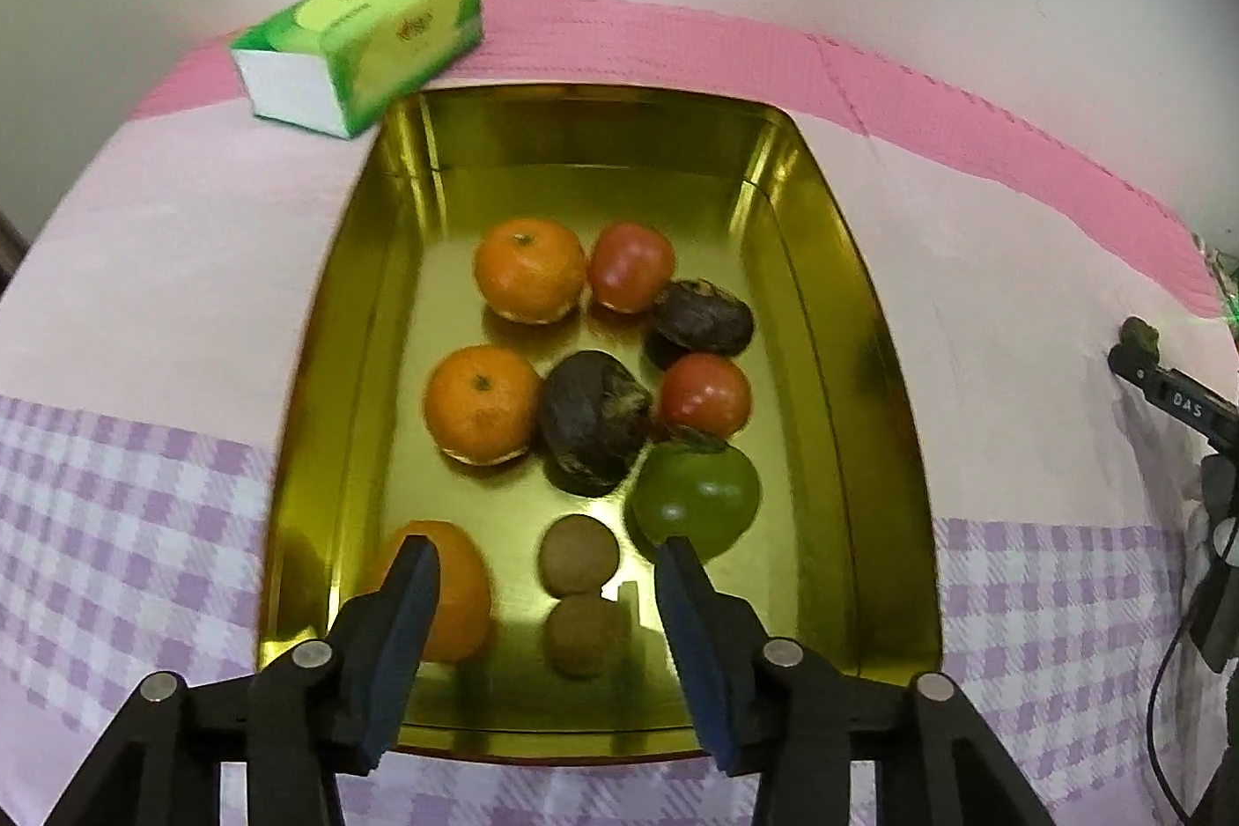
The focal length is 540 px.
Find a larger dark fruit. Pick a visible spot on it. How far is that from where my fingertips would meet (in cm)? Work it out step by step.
Where the fingertips would meet: at (546, 550), depth ~ 13.1 cm
Larger dark fruit: at (594, 421), depth ~ 14.8 cm
Ahead = object depth - fingertip depth = 14.8 - 13.1 = 1.7 cm
Right of the fingertips ~ 1.3 cm
Down from the fingertips ~ -3.1 cm
Total distance = sqrt(ahead**2 + right**2 + down**2) = sqrt(1.7**2 + 1.3**2 + (-3.1)**2) = 3.8 cm
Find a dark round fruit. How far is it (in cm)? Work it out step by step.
Position in the image: (702, 315)
Opposite edges: (660, 298), (749, 343)
Apparent span = sqrt((749 - 660)**2 + (343 - 298)**2) = 100 px
Real span ~ 3.3 cm
Distance = focal length * real span / apparent span = 540 * 3.3 / 100 = 17.8 cm
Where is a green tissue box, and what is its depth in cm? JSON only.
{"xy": [365, 45], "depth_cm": 22.2}
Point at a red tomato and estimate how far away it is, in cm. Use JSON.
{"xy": [630, 265], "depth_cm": 18.4}
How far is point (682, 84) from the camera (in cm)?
28.1
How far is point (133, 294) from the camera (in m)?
0.214
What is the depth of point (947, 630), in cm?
14.7
